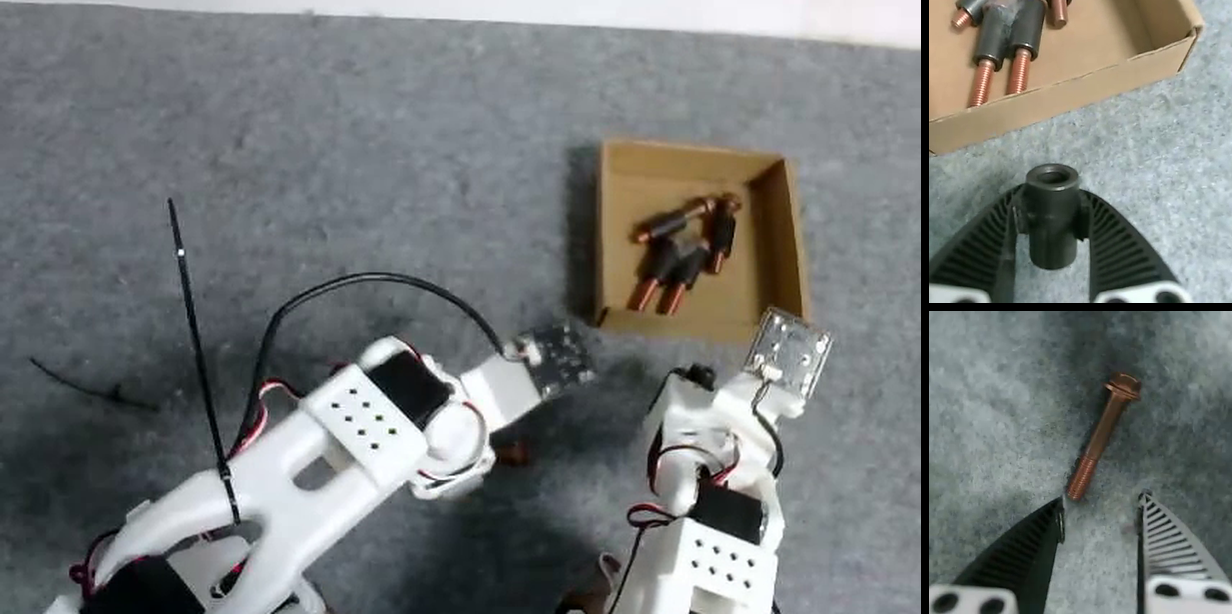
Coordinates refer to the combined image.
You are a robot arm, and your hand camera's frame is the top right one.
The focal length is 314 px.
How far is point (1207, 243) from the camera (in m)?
0.15
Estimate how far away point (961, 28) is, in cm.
19.8
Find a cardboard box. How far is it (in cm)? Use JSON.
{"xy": [1048, 108], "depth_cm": 16.6}
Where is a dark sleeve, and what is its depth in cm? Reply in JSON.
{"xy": [1051, 229], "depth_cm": 11.3}
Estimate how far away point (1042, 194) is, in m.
0.11
